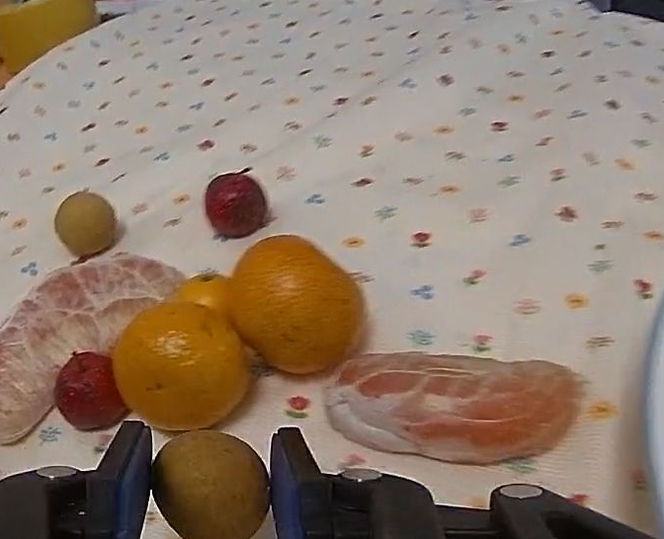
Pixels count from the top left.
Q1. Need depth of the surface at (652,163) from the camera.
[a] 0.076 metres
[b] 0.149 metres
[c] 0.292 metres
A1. [c] 0.292 metres

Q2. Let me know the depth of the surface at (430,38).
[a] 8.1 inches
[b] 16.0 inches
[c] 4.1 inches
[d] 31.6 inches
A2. [b] 16.0 inches

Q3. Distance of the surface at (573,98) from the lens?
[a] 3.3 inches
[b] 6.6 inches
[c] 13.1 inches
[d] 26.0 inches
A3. [c] 13.1 inches

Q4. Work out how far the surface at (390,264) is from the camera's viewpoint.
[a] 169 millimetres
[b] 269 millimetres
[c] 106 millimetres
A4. [b] 269 millimetres

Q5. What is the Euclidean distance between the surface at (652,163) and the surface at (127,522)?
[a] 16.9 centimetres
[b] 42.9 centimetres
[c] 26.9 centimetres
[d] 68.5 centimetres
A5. [c] 26.9 centimetres

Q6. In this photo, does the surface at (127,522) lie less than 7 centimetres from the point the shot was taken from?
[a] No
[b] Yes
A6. [a] No

